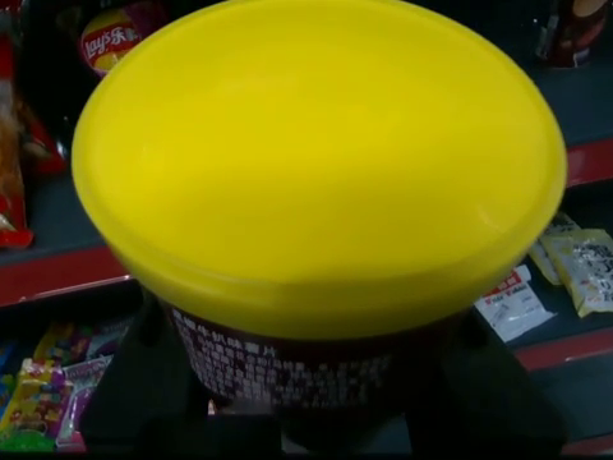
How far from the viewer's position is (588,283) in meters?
0.782

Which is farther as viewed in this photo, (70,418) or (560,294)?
(560,294)

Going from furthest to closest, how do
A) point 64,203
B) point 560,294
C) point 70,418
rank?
point 560,294, point 70,418, point 64,203

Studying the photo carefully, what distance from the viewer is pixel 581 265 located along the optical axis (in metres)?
0.807

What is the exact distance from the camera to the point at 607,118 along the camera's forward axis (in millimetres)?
447

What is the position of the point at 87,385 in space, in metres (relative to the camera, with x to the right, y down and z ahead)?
(-0.373, 0.265, 0.667)

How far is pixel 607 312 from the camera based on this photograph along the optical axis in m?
0.764

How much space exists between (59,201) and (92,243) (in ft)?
0.383

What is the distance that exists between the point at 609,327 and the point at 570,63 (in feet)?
1.499

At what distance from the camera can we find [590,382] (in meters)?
1.067

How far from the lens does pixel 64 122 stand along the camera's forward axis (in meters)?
0.536

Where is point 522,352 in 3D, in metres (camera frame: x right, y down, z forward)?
(0.359, 0.204, 0.724)

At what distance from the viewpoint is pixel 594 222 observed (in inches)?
35.73

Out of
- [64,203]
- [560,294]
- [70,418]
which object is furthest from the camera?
[560,294]

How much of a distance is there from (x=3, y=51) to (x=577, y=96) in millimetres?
658

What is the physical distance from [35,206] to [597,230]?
0.966 meters

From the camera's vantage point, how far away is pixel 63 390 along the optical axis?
674 millimetres

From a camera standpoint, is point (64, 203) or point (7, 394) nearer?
point (64, 203)

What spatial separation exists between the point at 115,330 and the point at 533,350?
758mm

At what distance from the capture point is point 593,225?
904 mm

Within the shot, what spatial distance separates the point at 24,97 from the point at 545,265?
908 mm

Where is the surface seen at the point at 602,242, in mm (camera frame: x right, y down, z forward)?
(560, 24, 843)
